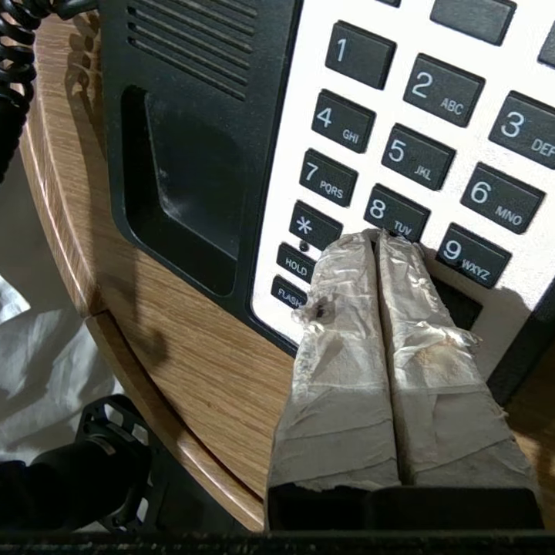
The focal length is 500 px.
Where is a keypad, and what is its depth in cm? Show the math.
Position in the image: (442, 91)
Edges: (410, 77), (475, 103)
Apparent size = √((475 - 410)² + (103 - 77)²) = 70 px
Real size ≈ 1.4 cm
Depth = focal length × real size / apparent size = 500 × 1.4 / 70 = 10.0 cm
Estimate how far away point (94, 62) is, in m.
0.206
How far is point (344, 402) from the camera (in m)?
0.074
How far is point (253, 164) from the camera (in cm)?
13.0
